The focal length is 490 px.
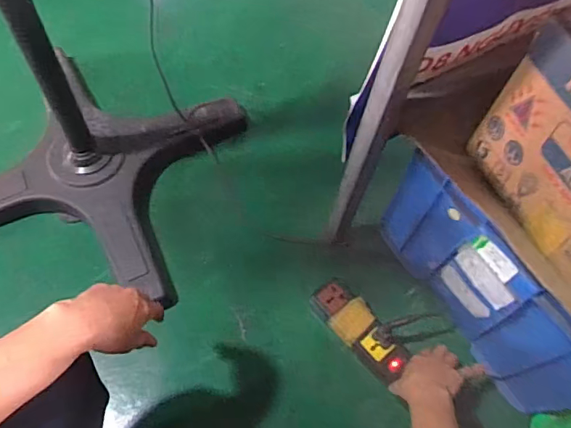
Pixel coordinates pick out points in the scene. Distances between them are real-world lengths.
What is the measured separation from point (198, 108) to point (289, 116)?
0.194 metres

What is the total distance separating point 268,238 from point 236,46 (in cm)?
52.2

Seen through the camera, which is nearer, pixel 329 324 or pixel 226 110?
pixel 329 324

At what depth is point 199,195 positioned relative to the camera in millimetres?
965

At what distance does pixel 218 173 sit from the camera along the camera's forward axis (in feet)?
3.258

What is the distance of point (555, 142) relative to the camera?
542 millimetres

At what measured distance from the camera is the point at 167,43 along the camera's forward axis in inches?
45.47

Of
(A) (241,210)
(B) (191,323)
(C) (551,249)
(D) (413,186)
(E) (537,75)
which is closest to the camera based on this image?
(E) (537,75)

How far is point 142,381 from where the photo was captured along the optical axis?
0.789 metres

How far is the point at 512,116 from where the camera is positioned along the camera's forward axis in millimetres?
587

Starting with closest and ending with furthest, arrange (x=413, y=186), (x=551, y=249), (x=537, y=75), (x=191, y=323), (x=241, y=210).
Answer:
(x=537, y=75) → (x=551, y=249) → (x=413, y=186) → (x=191, y=323) → (x=241, y=210)

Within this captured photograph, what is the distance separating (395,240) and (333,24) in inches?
25.70

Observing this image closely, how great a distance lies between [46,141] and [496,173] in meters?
0.779

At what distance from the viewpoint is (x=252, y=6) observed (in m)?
1.420

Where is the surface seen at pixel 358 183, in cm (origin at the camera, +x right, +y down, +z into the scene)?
(10.6, -4.5, 72.0)

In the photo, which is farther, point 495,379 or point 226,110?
point 226,110

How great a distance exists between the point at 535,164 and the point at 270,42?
0.793 m

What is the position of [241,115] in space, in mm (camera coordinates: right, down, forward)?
(-90, -199, 989)

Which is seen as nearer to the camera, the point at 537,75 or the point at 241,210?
the point at 537,75

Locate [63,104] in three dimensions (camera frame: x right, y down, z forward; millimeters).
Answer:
(-348, -173, 754)

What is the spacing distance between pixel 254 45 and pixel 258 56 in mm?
64

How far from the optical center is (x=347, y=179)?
2.389 feet

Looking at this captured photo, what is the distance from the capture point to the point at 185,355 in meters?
0.823
